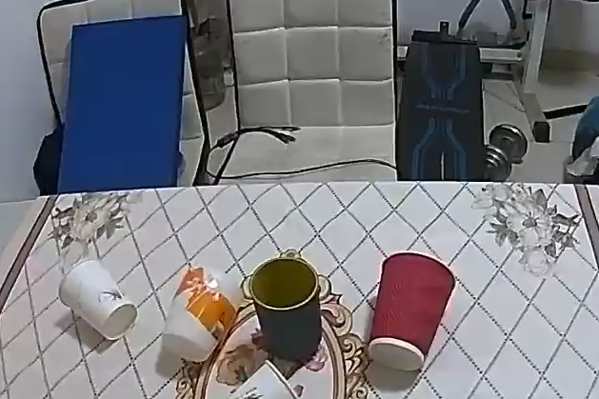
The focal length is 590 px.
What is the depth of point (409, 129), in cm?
189.4
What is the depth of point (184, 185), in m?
1.319
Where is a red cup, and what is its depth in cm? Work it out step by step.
Position in the image: (414, 283)
Edge pixels: (388, 366), (425, 255)
Apparent span = √((425 − 388)² + (366 − 255)²) = 117 px
Real span ≈ 12.9 cm
Distance from the camera = focal length × real span ÷ apparent span = 590 × 12.9 ÷ 117 = 65.1 cm
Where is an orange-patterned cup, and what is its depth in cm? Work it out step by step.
Position in the image: (208, 300)
Edge pixels: (188, 360), (217, 273)
Apparent span = √((217 − 188)² + (360 − 273)²) = 92 px
Real span ≈ 10.3 cm
Distance from the camera = focal length × real span ÷ apparent span = 590 × 10.3 ÷ 92 = 66.1 cm
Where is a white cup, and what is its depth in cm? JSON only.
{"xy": [91, 291], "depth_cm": 64.4}
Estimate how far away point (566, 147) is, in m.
2.149
